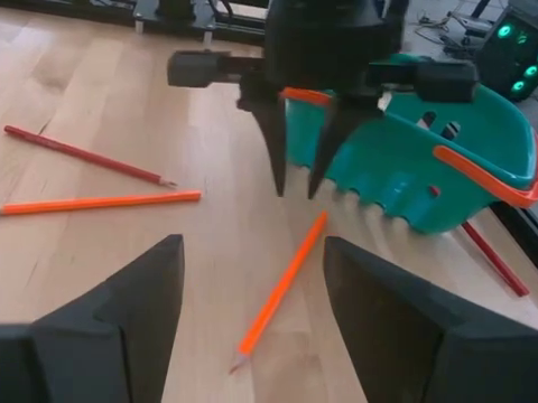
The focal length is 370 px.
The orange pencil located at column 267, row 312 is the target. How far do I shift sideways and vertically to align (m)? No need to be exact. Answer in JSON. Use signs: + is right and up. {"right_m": 0.03, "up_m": -0.11}
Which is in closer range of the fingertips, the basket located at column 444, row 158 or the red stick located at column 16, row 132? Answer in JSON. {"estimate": "basket"}
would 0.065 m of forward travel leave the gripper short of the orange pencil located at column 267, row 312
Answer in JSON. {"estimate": true}
